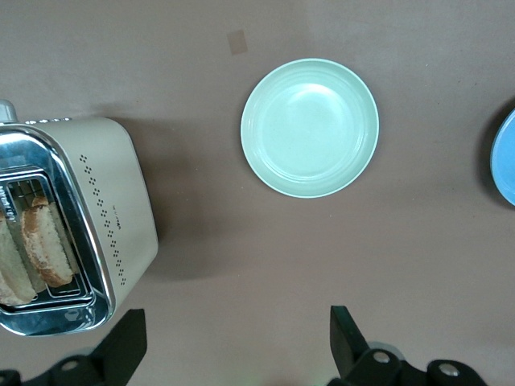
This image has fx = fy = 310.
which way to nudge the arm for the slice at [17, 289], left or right left
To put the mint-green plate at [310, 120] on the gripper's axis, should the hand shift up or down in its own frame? up
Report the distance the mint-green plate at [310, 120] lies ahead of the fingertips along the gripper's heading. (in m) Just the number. 0.312
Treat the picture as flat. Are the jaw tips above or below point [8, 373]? above
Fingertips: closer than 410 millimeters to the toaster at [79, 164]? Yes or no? yes
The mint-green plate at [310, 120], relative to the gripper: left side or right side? right
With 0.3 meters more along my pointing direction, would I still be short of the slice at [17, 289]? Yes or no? no
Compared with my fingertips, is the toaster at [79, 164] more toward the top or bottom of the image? top
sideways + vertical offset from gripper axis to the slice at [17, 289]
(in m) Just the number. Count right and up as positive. -0.249, -0.052
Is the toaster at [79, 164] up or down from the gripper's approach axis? up
